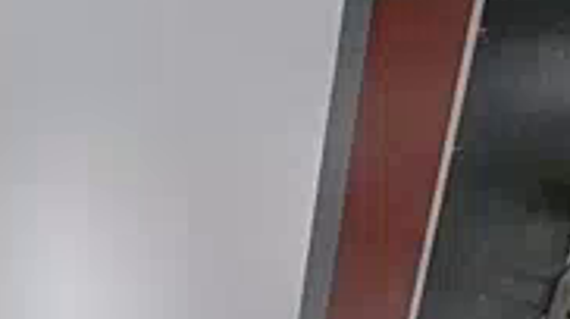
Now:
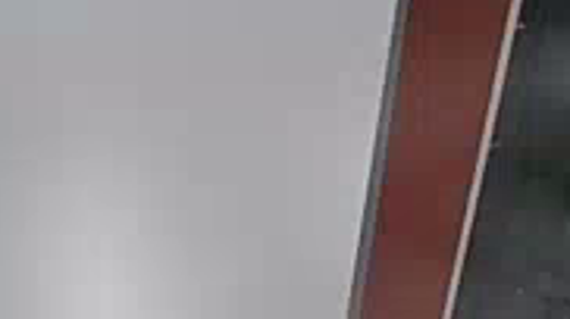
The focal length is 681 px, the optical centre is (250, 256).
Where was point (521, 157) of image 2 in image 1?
[484, 161]
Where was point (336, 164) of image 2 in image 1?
[283, 173]
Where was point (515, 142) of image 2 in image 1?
[478, 145]
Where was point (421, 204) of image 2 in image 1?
[385, 207]
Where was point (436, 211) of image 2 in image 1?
[401, 213]
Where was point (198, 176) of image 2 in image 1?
[140, 187]
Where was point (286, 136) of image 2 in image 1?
[230, 146]
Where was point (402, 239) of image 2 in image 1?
[367, 242]
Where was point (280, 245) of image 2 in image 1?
[226, 254]
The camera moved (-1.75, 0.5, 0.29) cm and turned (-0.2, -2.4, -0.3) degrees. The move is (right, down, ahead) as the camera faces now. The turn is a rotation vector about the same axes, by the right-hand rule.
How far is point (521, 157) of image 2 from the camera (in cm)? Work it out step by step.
Match in image 1: (484, 161)
Lens distortion: small
Without the rotation = (484, 161) rotated by (0.2, 2.4, 0.3) degrees = (517, 158)
Shift in x = 517 - 521 = -4 px, too small to triangulate
Estimated depth ≈ 341.4 cm
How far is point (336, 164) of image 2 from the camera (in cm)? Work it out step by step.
Match in image 1: (283, 173)
Lens distortion: small
Without the rotation = (283, 173) rotated by (0.2, 2.4, 0.3) degrees = (312, 171)
Shift in x = 312 - 336 = -24 px
Pixels from centre = 312 - 250 = 62 px
Depth = (focal length × move right - pixels from centre × move ahead) / shift = (681 × (-1.75) - 62 × 0.29) / (-24) = (-1191.75 - 17.98) / (-24) = -1209.73 / (-24) = 50.4 cm
